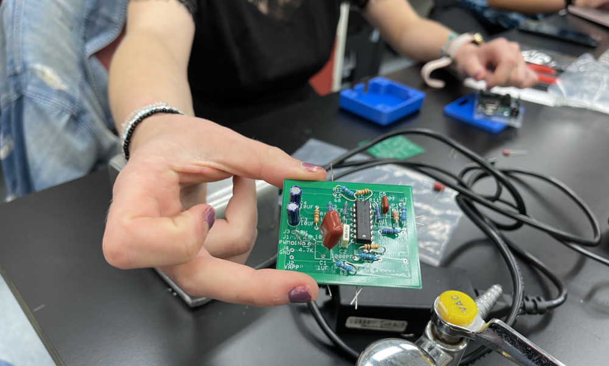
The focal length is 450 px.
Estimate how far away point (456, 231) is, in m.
0.32
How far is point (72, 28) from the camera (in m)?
0.44
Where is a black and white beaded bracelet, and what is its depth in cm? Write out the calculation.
Location: (139, 119)
Opposite edges: (120, 140), (165, 103)
Span in pixels = √((165 − 120)² + (140 − 103)²) = 58 px
Physical span ≈ 3.8 cm
Distance from the camera = focal length × physical span / span in pixels = 450 × 3.8 / 58 = 29.5 cm
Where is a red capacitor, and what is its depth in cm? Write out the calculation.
Location: (330, 229)
Opposite edges: (329, 249), (332, 210)
Span in pixels = √((332 − 329)² + (249 − 210)²) = 39 px
Physical span ≈ 1.9 cm
Distance from the camera = focal length × physical span / span in pixels = 450 × 1.9 / 39 = 21.9 cm
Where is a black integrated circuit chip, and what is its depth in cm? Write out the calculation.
Location: (363, 222)
Opposite edges: (362, 200), (363, 242)
Span in pixels = √((363 − 362)² + (242 − 200)²) = 42 px
Physical span ≈ 2.1 cm
Distance from the camera = focal length × physical span / span in pixels = 450 × 2.1 / 42 = 22.5 cm
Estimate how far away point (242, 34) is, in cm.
47.5
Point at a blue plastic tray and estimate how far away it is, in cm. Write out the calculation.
Location: (382, 100)
Opposite edges: (340, 100), (422, 100)
Span in pixels = 422 − 340 = 82 px
Physical span ≈ 8.3 cm
Distance from the camera = focal length × physical span / span in pixels = 450 × 8.3 / 82 = 45.5 cm
